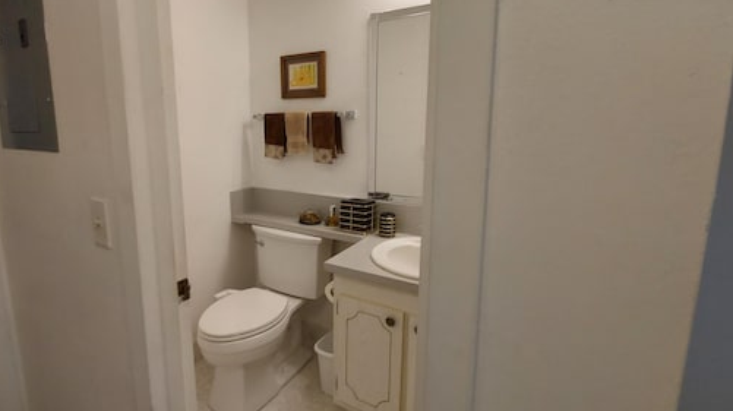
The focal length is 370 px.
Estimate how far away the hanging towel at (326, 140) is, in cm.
202.7
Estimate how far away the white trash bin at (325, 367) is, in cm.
186.6
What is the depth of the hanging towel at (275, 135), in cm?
220.7
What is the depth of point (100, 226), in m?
0.863
